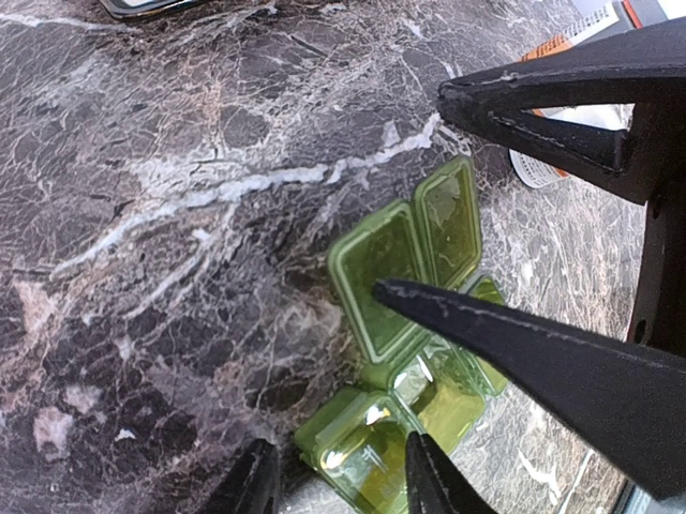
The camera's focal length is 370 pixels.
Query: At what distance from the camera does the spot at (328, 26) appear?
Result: 13.7 centimetres
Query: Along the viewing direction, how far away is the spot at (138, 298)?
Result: 9.3 centimetres
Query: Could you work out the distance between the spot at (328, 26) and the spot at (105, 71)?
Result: 9.3 centimetres
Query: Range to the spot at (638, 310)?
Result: 8.3 centimetres
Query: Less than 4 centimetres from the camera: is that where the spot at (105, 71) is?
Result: no
